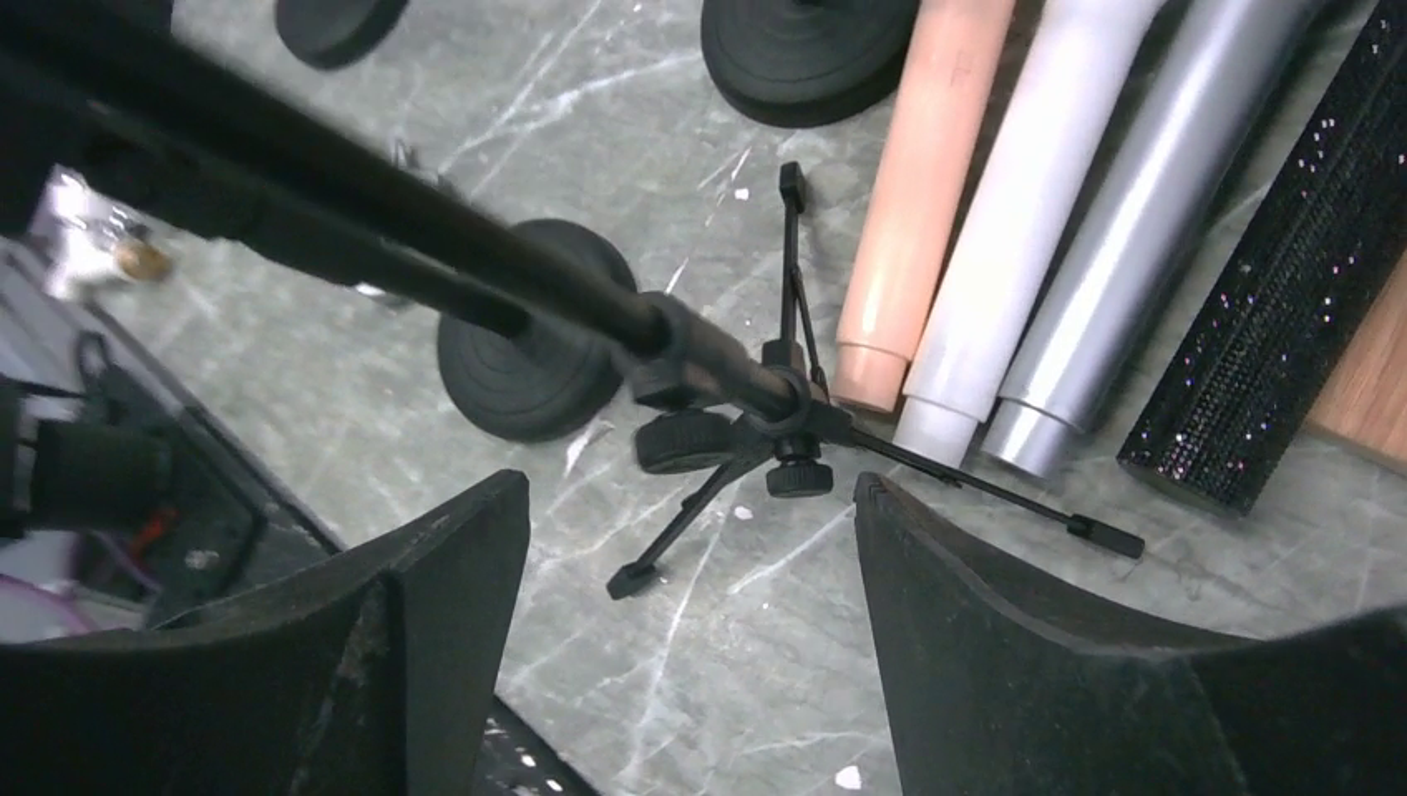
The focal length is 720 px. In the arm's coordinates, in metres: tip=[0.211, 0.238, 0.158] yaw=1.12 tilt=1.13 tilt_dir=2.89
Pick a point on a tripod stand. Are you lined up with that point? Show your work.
Tripod stand: pixel (780, 431)
Spot straight below the gripper: (851, 518)
Error right in the picture: about 0.002 m
Error up in the picture: about 0.020 m
Picture right, in the arm's axes = (cos(yaw), sin(yaw)) = (cos(1.12), sin(1.12)) = (0.436, 0.900)
Picture up, in the arm's axes = (-sin(yaw), cos(yaw)) = (-0.900, 0.436)
Move = error right * picture right + error up * picture up = 0.002 * (0.436, 0.900) + 0.020 * (-0.900, 0.436) = (-0.017, 0.011) m
New position = tip + move = (0.211, 0.238) + (-0.017, 0.011) = (0.194, 0.249) m
Distance to move = sqrt((-0.017)^2 + 0.011^2) = 0.02025 m
Lined up (within 0.02 m)? 0.02025 >= 0.02, so no
